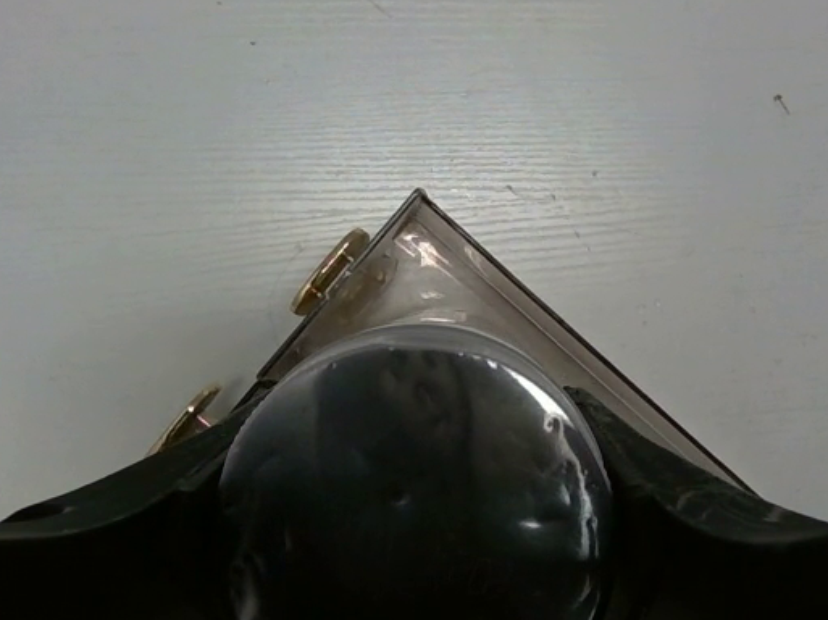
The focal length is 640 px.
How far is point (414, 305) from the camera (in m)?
0.258
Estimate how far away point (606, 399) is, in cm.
27.8
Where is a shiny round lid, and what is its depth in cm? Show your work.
Location: (414, 491)
Edge pixels: (223, 517), (609, 517)
Apparent size = 609 - 223 = 386 px
Physical size ≈ 5.5 cm
Distance = focal length × physical size / apparent size = 640 × 5.5 / 386 = 9.1 cm
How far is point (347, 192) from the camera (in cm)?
26.1
